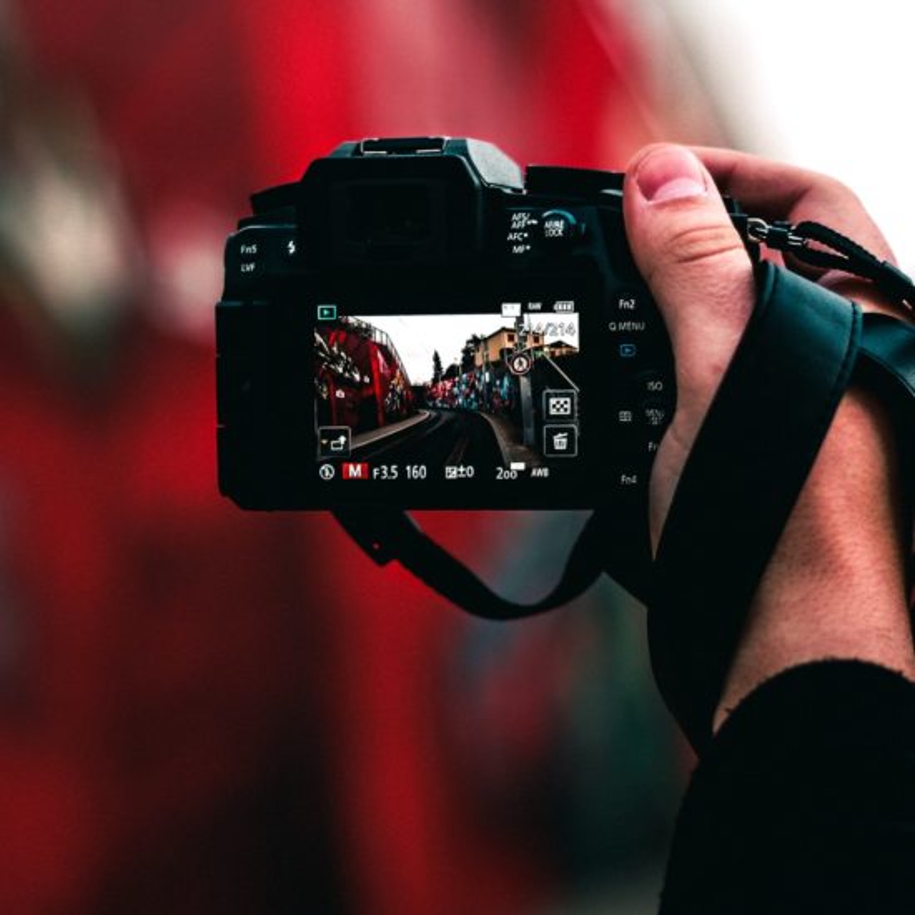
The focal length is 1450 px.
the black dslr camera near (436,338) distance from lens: 35.8 cm
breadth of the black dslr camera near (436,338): 11.2 cm
